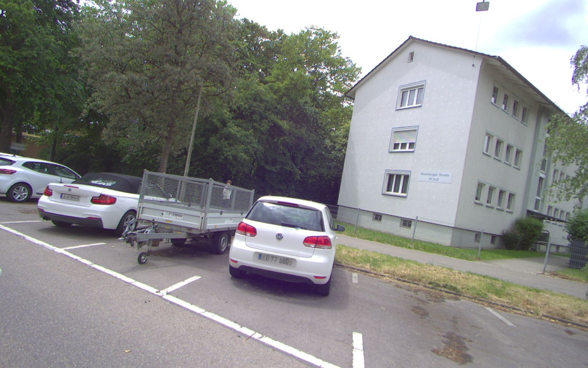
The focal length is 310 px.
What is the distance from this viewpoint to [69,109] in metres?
22.3

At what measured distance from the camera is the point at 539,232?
59.7 feet

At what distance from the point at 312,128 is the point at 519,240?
15.1 meters

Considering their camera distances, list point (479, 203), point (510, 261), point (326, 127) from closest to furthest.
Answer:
point (510, 261) → point (479, 203) → point (326, 127)

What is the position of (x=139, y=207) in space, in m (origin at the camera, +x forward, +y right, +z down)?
(6.11, -3.04, 0.44)

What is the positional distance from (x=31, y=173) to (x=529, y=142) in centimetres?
2532

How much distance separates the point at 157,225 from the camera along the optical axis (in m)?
6.01

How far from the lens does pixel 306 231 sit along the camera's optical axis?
15.6 feet

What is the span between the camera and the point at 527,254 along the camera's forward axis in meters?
16.7

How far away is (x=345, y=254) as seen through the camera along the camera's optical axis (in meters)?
8.87

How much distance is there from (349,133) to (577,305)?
20.7m

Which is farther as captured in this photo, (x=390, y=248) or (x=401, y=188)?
(x=401, y=188)

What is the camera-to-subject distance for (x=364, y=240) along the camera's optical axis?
13162mm

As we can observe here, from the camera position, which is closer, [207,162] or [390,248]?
[390,248]

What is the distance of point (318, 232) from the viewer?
15.6ft

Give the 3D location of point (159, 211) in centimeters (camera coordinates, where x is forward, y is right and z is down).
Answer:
(601, -259, 52)

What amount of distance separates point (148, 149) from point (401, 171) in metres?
16.0

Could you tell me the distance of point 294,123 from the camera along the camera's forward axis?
2284 cm

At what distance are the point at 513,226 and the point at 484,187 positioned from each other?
14.3 feet

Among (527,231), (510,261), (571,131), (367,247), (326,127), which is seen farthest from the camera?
(326,127)

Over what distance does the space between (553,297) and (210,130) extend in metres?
17.0

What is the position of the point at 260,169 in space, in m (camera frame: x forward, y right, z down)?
(21.47, -2.27, -0.93)

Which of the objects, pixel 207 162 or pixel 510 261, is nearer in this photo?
pixel 510 261
